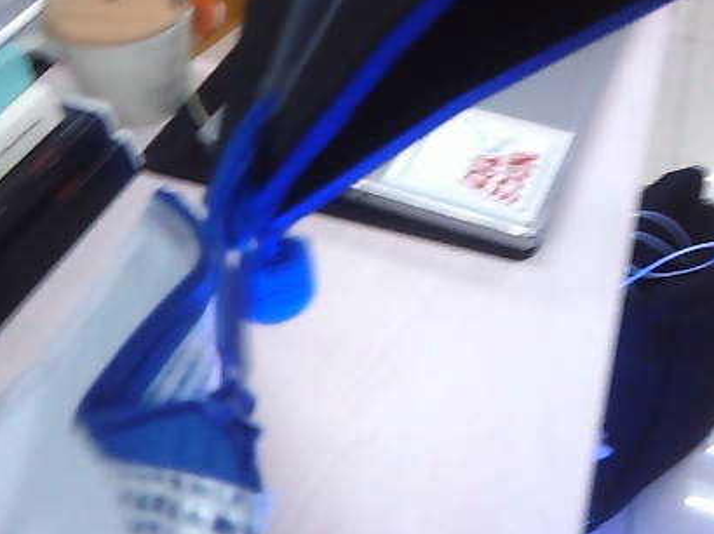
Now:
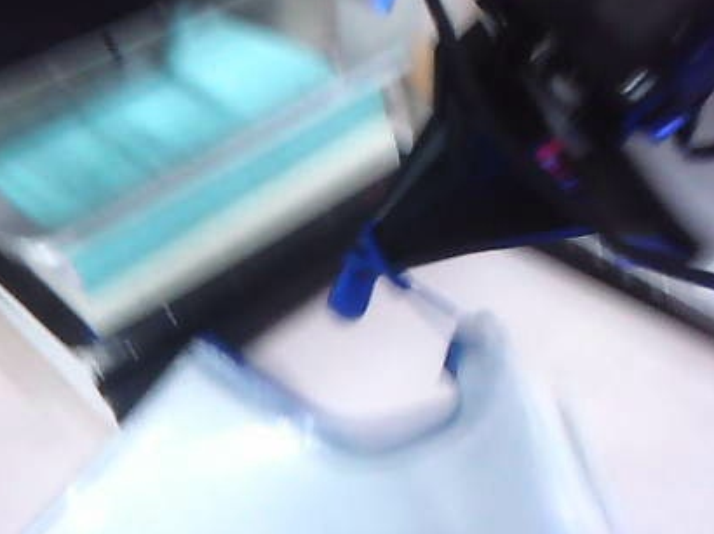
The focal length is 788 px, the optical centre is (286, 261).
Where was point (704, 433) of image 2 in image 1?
[426, 326]
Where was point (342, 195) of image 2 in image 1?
[7, 176]
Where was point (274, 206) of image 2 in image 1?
out of view
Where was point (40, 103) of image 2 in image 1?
out of view
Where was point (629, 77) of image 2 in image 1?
moved
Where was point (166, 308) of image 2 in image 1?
out of view
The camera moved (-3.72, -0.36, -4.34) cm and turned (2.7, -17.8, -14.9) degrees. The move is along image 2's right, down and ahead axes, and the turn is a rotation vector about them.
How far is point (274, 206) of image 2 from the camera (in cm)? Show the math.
Same point in image 1: out of view, so can't triangulate
Depth ~ 50.3 cm
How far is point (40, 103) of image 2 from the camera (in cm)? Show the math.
Same point in image 1: out of view, so can't triangulate
Depth ~ 53.9 cm
